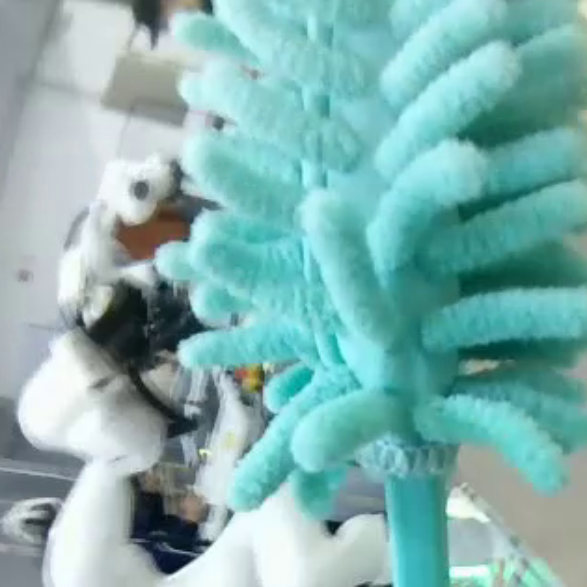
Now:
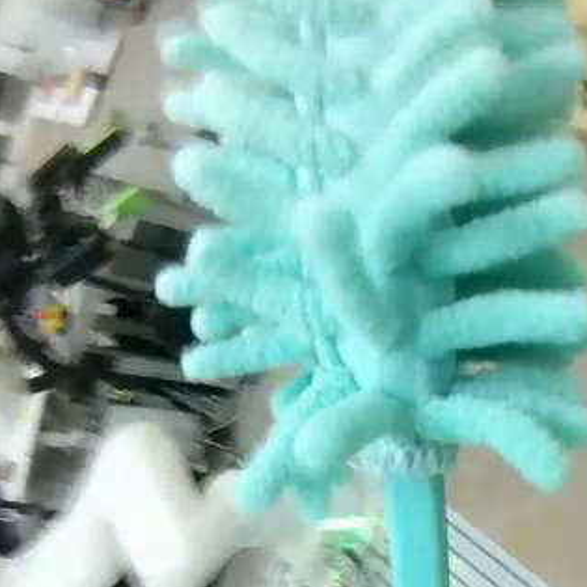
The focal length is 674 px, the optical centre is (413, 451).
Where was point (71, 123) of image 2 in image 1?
hidden
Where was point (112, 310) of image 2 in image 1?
hidden
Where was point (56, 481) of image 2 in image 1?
hidden
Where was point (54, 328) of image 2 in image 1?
[252, 382]
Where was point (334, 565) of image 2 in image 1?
out of view
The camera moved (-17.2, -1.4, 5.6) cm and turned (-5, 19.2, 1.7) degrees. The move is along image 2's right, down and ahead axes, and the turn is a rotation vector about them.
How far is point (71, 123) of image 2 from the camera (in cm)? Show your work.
Same point in image 1: hidden, so can't triangulate
Estimated depth ≈ 187.0 cm
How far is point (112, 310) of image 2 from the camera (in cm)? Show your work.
Same point in image 1: hidden, so can't triangulate
Estimated depth ≈ 235.1 cm
